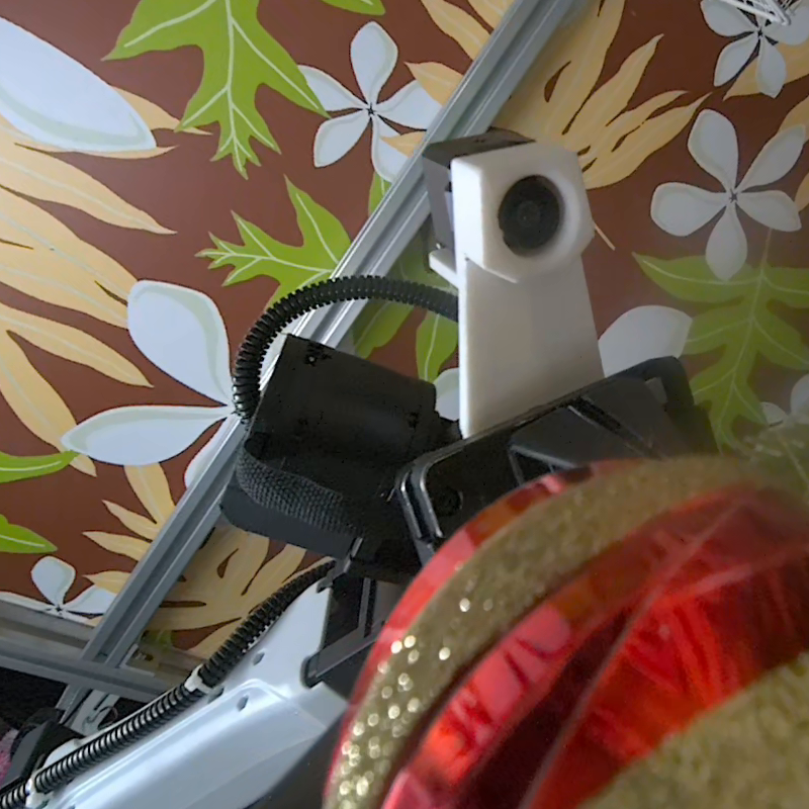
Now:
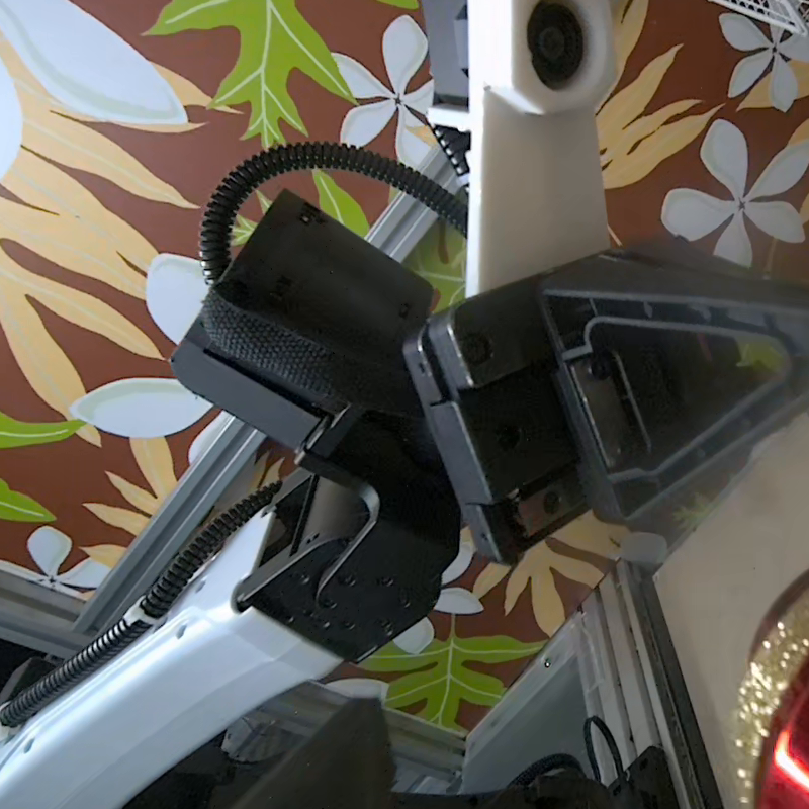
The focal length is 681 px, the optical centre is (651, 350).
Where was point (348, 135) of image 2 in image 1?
[321, 149]
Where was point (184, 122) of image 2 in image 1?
[152, 147]
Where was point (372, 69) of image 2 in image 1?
[342, 80]
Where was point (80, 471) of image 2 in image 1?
[77, 501]
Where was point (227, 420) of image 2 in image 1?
[220, 443]
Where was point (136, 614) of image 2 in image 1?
moved
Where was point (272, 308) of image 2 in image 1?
moved
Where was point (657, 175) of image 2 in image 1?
[645, 170]
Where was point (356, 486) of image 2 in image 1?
moved
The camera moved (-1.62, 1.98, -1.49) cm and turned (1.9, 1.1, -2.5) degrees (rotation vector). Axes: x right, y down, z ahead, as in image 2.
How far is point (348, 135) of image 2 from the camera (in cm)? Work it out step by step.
Same point in image 1: (321, 149)
Lens distortion: small, but non-square pixels can throw off triangulation
Depth by eye ≈ 51.6 cm
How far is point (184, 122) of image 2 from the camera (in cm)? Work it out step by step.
Same point in image 1: (152, 147)
Lens distortion: small, but non-square pixels can throw off triangulation
Depth by eye ≈ 48.4 cm
